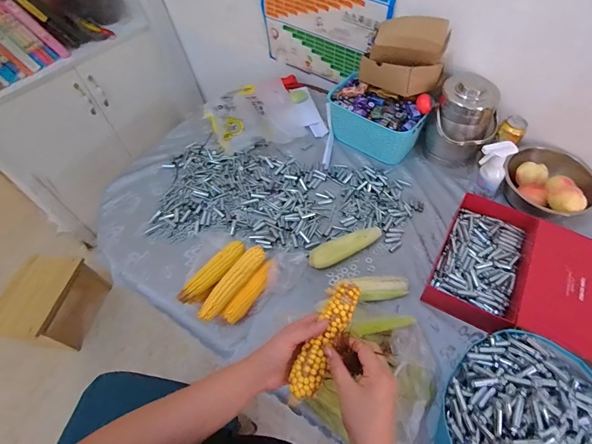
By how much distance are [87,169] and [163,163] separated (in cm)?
79.3

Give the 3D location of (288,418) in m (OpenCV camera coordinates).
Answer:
(-0.022, 0.791, 1.340)

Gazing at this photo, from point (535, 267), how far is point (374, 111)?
1.832ft

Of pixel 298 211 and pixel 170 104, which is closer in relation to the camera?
pixel 298 211

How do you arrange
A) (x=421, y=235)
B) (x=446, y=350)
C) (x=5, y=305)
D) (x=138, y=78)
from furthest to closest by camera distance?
(x=138, y=78)
(x=5, y=305)
(x=421, y=235)
(x=446, y=350)

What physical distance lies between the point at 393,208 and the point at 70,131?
4.533 feet

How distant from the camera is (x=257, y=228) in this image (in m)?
0.878

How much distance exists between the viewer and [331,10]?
39.38 inches

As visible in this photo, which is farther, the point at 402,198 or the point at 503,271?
the point at 402,198

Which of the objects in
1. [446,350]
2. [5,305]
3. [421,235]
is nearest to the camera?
[446,350]

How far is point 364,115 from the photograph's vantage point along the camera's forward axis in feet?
3.032

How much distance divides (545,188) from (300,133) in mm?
707

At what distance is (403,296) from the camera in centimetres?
74.4

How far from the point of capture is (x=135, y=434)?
1.190 ft

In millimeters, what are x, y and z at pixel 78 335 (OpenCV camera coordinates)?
(-930, 495, 1536)

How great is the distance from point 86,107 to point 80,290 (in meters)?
0.778

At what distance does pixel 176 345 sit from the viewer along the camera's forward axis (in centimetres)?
150.5

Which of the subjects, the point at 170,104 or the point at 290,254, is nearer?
the point at 290,254

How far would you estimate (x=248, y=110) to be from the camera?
1.027 metres

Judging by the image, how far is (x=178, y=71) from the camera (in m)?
1.603

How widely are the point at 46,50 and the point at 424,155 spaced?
1.446 metres

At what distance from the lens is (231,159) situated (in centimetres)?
101.5

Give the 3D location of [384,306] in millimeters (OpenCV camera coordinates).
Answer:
(202, 190, 733)
